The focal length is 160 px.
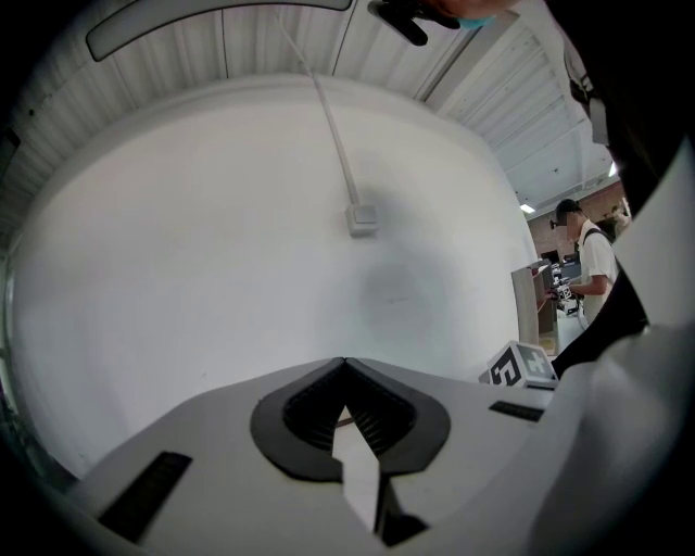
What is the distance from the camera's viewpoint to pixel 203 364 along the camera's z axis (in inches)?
12.64

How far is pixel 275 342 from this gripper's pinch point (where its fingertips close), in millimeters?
349

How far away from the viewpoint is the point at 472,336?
583mm

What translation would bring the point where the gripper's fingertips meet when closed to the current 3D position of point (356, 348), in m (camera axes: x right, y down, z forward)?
(0.024, 0.142, 0.329)

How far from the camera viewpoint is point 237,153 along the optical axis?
1.418ft

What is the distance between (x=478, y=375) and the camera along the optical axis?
56.9cm

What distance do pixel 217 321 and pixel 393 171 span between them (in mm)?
804

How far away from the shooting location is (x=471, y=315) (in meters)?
0.60

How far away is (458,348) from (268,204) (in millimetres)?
845

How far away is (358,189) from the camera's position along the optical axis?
0.53 meters

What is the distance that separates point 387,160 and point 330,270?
1.798 feet

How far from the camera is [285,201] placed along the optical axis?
45.2 centimetres

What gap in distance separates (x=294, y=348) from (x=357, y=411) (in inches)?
13.81

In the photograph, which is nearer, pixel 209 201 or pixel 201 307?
pixel 201 307

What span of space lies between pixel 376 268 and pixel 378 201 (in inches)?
9.76

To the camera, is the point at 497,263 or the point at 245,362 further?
the point at 497,263

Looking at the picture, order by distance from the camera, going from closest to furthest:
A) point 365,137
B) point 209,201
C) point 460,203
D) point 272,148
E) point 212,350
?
point 212,350, point 209,201, point 272,148, point 365,137, point 460,203

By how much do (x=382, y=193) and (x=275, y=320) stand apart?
54.9cm

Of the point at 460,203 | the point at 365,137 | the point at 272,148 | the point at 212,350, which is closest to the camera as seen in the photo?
the point at 212,350

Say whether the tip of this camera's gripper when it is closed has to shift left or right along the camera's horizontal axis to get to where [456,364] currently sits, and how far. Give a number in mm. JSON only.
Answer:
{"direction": "right", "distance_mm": 432}

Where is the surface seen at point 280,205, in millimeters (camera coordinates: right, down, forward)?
(-191, -215, 446)

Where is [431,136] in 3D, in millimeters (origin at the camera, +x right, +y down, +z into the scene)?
(545, -898, 774)

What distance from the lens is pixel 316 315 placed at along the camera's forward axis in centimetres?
42.5

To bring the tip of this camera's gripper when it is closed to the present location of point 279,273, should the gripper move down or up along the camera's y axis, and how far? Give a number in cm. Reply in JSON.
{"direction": "up", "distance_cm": 6.7}

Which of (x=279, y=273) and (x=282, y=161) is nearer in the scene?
(x=279, y=273)

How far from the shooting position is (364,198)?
1.735 feet

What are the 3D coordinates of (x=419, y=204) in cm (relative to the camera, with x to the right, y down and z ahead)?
(30.1, -29.9, 60.1)
